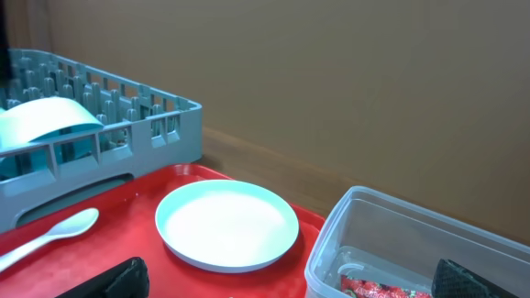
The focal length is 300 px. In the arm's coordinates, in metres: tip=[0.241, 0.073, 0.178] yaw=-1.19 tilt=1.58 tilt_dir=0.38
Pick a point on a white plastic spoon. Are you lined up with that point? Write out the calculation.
White plastic spoon: at (71, 227)
Going straight down, the gripper lands: below the picture
Gap right in the picture ≈ -0.215 m
Gap up in the picture ≈ 0.201 m
Picture right, in the arm's axes = (cos(yaw), sin(yaw)) = (cos(-1.19), sin(-1.19)) = (0.372, -0.928)
Picture up, in the arm's axes = (-sin(yaw), cos(yaw)) = (0.928, 0.372)
Move = gap right · picture right + gap up · picture up = -0.215 · (0.372, -0.928) + 0.201 · (0.928, 0.372) = (0.107, 0.274) m
Goal = tip + move = (0.241, 0.073) + (0.107, 0.274) = (0.348, 0.347) m
Length of the move = √(0.107² + 0.274²) = 0.294 m
Lined up (within 0.02 m)? 0.294 ≥ 0.02, so no
